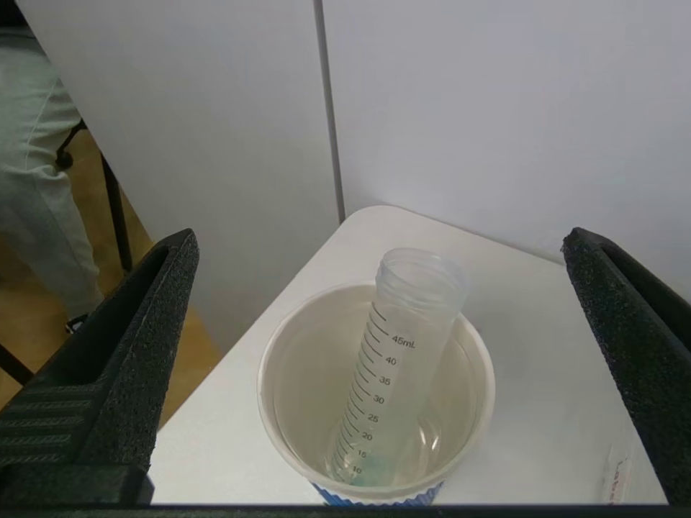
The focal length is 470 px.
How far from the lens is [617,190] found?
0.829ft

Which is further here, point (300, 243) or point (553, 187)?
point (300, 243)

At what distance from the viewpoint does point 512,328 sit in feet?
0.938

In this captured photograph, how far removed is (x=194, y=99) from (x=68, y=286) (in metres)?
0.780

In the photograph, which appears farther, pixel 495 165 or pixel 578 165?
pixel 495 165

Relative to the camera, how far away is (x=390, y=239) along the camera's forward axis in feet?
1.101

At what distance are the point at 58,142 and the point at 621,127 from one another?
104.0 centimetres

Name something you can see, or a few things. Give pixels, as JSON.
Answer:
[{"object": "emptied graduated tube", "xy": [396, 360]}]

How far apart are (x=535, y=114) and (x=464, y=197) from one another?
0.261ft

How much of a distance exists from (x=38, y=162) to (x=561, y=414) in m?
0.971

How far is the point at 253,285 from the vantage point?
0.650 m

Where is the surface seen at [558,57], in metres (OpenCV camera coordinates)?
(0.103, -0.098, 0.222)

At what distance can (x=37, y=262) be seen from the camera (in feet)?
3.146

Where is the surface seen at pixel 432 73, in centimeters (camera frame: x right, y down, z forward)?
(5.0, -10.6, 26.4)

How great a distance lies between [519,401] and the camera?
0.839 ft

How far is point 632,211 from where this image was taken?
25.6cm

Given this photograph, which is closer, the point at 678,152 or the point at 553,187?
the point at 678,152

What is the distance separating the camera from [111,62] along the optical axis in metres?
0.470
